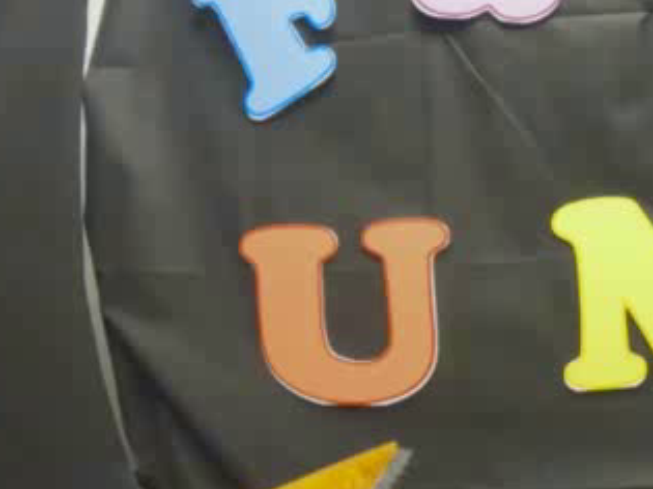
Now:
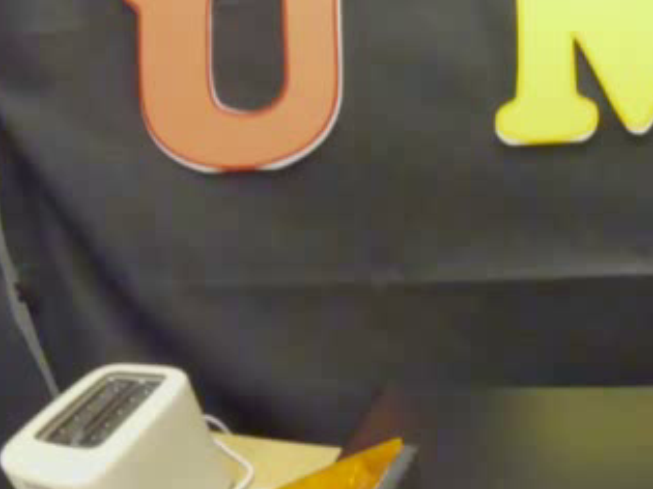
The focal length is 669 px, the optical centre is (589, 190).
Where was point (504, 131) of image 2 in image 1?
[572, 381]
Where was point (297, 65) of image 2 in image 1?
[399, 325]
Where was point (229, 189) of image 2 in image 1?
[342, 417]
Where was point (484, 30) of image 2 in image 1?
[552, 301]
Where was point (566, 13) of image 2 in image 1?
[619, 286]
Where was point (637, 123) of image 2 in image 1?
out of view
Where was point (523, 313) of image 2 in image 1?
out of view
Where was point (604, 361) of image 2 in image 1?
out of view
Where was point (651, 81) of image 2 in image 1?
out of view
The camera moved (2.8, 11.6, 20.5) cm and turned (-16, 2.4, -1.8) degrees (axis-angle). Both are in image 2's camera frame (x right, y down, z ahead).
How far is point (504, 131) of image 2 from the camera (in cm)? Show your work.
In image 1: (572, 381)
Lens distortion: too large to triangulate
Depth by eye ≈ 72.5 cm
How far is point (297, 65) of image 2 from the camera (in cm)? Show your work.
In image 1: (399, 325)
Lens distortion: too large to triangulate
Depth by eye ≈ 69.1 cm
